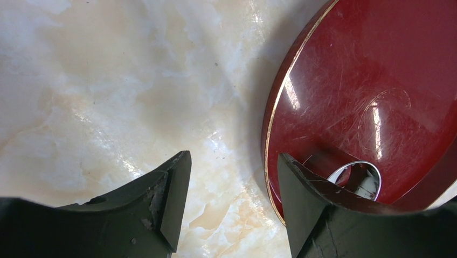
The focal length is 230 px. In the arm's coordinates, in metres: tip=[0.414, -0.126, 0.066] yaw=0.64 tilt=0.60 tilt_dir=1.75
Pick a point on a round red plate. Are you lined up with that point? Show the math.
Round red plate: at (364, 92)
Spot straight below the gripper: (215, 133)
Offset right in the picture ≈ 0.146 m
Offset up in the picture ≈ 0.027 m
Picture right, in the arm's axes = (cos(yaw), sin(yaw)) = (cos(0.64), sin(0.64)) = (0.802, 0.597)
Picture up, in the arm's axes = (-sin(yaw), cos(yaw)) = (-0.597, 0.802)
Move = offset right * picture right + offset up * picture up = 0.146 * (0.802, 0.597) + 0.027 * (-0.597, 0.802) = (0.101, 0.109) m
Goal = tip + move = (0.414, -0.126) + (0.101, 0.109) = (0.515, -0.017) m
Distance to move = sqrt(0.101^2 + 0.109^2) = 0.149 m
Lined up (within 0.02 m)? 0.149 >= 0.02, so no
